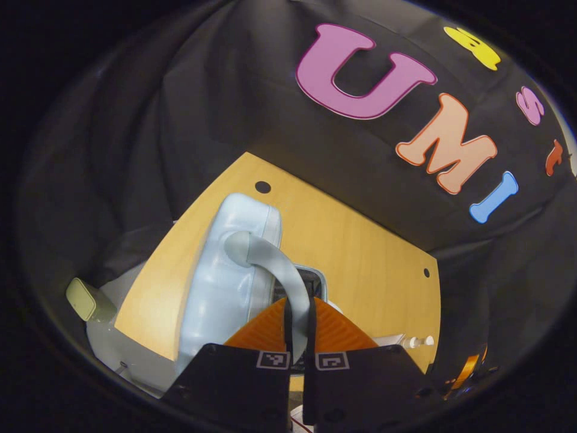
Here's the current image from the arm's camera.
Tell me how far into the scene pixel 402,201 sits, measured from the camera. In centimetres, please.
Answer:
60.9 centimetres
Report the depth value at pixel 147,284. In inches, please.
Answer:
12.4 inches
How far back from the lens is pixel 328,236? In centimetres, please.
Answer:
61.8 centimetres
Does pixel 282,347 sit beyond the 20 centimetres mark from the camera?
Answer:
no
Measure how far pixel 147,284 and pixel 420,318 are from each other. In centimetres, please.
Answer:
93.6 centimetres
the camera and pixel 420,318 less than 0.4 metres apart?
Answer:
no
